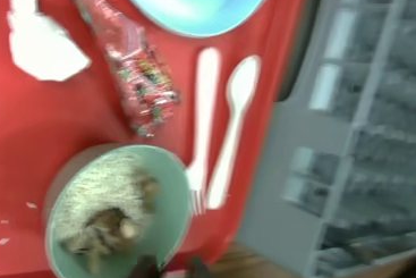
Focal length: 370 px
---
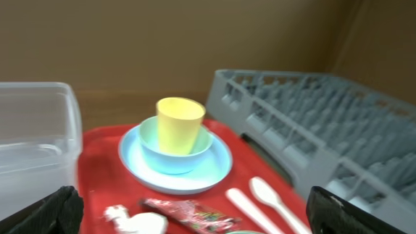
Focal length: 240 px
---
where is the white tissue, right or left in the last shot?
Left.
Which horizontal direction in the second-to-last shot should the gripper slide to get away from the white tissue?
Right.
